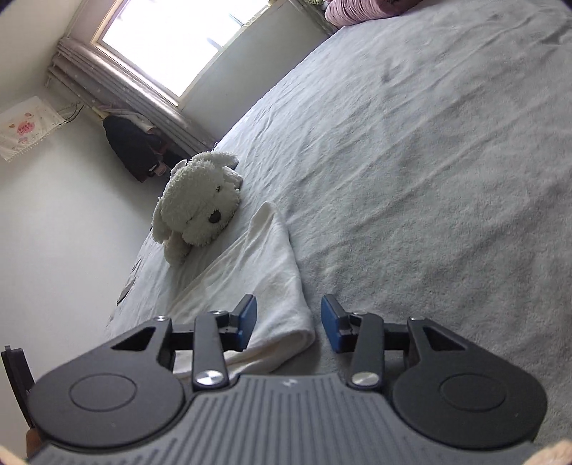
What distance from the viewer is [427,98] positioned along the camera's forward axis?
197 mm

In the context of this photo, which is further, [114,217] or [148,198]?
[148,198]

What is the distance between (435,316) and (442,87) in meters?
0.209

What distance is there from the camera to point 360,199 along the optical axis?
19.5 cm

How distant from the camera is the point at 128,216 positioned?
6.547 feet

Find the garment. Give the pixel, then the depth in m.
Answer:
(265, 272), 0.213 m

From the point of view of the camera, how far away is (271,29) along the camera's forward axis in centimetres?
173.1

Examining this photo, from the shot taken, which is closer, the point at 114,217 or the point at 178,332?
the point at 178,332

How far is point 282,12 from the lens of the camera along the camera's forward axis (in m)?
1.619

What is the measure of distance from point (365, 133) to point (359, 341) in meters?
0.228

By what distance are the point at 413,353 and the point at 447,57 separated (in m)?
0.306

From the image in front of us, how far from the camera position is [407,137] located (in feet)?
0.626

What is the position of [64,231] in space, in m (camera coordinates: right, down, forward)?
(-1.626, -0.043, 1.439)

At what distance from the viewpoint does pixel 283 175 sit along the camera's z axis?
1.098ft

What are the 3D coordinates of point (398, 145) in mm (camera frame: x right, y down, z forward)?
(90, -75, 194)

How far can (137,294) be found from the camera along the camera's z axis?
70.7cm

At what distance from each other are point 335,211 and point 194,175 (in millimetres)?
245

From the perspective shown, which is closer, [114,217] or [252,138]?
[252,138]
